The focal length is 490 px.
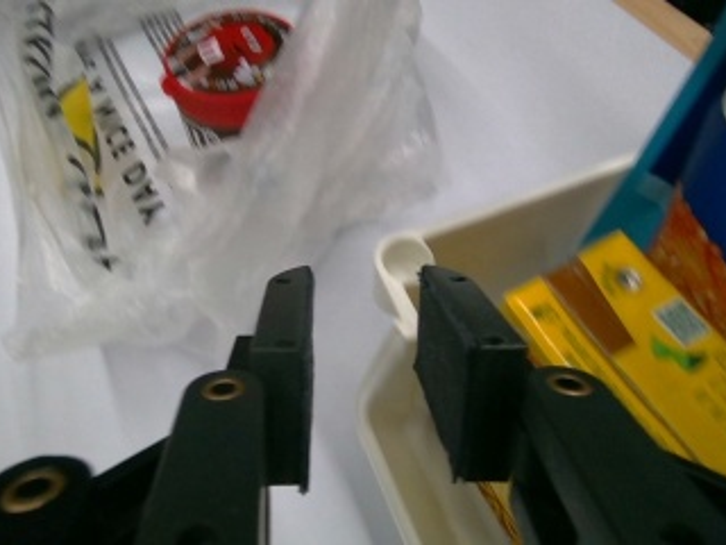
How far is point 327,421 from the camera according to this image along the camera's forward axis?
21.3 cm

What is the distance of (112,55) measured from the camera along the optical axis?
32.6cm

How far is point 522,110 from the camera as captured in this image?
1.034 feet

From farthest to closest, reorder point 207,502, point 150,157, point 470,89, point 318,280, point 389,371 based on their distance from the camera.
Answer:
point 470,89
point 150,157
point 318,280
point 389,371
point 207,502

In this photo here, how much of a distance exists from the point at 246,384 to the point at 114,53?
13.56 inches

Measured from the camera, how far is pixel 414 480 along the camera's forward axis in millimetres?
196

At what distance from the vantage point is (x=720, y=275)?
0.134 meters

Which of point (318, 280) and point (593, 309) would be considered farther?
point (318, 280)

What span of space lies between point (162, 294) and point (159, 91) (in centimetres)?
19.3

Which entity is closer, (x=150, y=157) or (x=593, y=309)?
(x=593, y=309)

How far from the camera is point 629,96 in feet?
1.064

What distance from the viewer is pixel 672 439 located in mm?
108

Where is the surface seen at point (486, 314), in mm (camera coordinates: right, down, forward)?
(20, 7, 82)

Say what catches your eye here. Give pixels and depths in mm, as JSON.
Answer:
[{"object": "box", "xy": [661, 341], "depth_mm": 118}]

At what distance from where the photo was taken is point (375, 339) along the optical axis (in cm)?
23.4

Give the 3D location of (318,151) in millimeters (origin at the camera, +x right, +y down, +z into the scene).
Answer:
(-18, -48, 194)

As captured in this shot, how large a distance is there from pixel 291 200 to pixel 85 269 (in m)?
0.090

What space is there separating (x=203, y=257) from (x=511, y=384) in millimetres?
128
